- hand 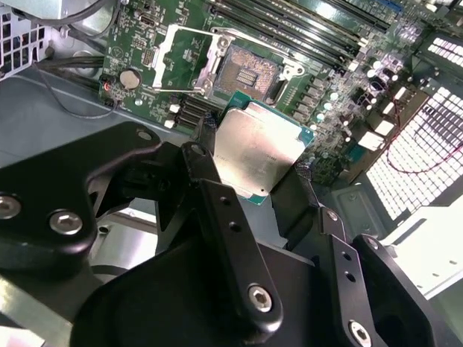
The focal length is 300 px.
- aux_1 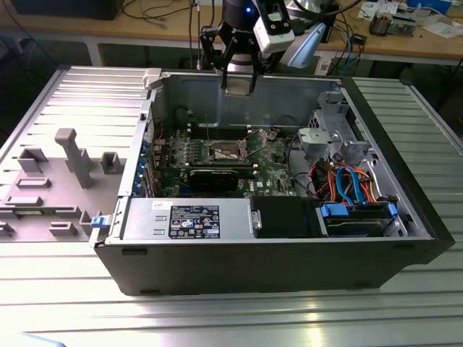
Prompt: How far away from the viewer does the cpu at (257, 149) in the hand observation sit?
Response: About 14.5 centimeters

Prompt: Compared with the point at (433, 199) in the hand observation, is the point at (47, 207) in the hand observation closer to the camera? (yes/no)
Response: Yes

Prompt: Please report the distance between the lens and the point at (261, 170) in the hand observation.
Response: About 15.1 centimeters

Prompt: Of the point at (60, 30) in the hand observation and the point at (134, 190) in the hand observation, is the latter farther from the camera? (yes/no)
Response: No

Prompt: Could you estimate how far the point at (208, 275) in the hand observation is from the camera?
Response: About 7.2 centimeters

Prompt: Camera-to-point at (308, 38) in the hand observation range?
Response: About 28.3 centimeters

